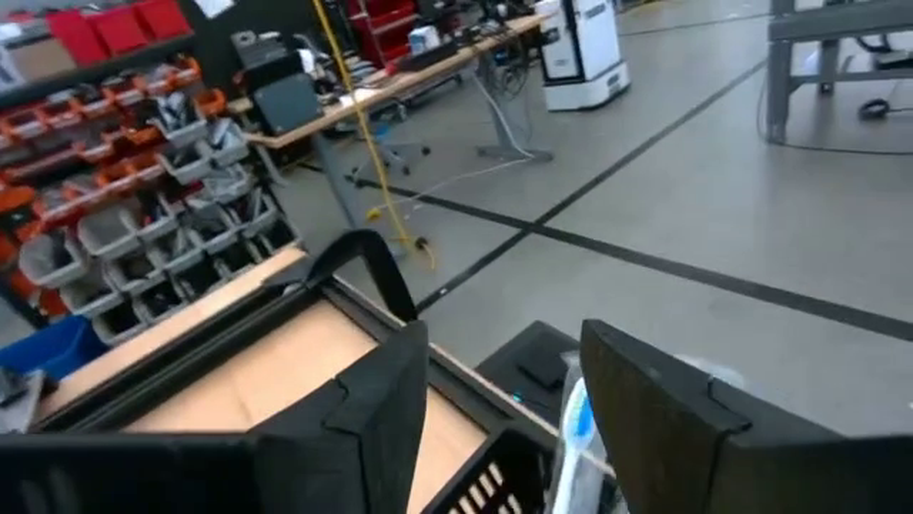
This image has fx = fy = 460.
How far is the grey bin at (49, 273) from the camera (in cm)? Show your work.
True span ≈ 20.1 cm
Edge pixels: (39, 236), (63, 284)
Apparent span = √((63 − 39)² + (284 − 236)²) = 54 px
Depth = focal length × true span ÷ apparent span = 460 × 20.1 ÷ 54 = 171.2 cm
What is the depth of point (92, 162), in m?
1.665
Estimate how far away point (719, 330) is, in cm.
133.0
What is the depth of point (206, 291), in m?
1.940
